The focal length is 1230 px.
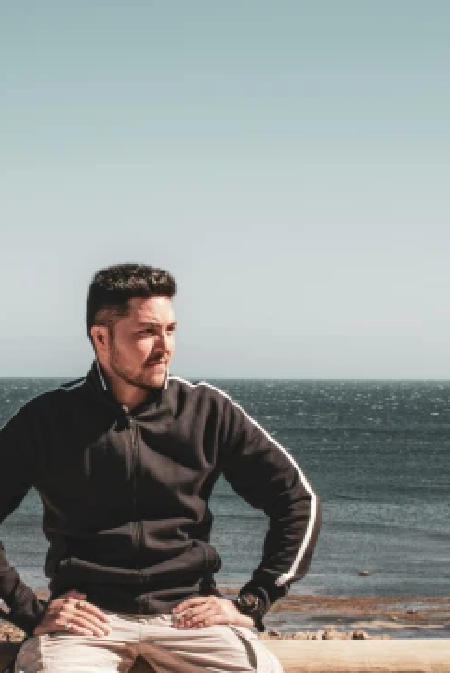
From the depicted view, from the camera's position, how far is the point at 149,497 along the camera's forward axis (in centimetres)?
414

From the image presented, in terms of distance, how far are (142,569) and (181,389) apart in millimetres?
637

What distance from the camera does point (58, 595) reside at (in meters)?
4.13

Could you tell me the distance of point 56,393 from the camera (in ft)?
14.1

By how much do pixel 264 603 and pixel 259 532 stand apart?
84.2 feet

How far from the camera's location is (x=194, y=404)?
4246 mm

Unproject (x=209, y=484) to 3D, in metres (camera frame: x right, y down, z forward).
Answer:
(-0.06, 0.52, 4.29)

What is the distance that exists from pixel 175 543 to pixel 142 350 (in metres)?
0.67

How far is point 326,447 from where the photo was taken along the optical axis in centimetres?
7500

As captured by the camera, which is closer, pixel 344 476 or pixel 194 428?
pixel 194 428

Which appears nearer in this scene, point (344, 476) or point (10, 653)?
point (10, 653)

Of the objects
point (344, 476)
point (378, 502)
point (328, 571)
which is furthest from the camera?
point (344, 476)

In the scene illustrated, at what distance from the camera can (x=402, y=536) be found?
30249 millimetres

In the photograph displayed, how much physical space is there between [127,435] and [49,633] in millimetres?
700

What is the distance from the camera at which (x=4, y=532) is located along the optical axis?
29.5 m

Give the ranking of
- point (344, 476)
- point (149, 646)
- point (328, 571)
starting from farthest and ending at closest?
point (344, 476) → point (328, 571) → point (149, 646)

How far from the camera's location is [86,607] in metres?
4.01

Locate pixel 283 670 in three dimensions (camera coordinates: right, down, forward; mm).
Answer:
(207, 1183, 4312)

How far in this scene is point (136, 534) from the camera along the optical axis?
412cm

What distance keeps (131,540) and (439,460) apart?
60324 mm

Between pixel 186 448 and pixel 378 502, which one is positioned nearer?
pixel 186 448

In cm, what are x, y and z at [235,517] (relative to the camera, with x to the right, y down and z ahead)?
(28, 496, 3334)

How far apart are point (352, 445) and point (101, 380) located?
73.8 m
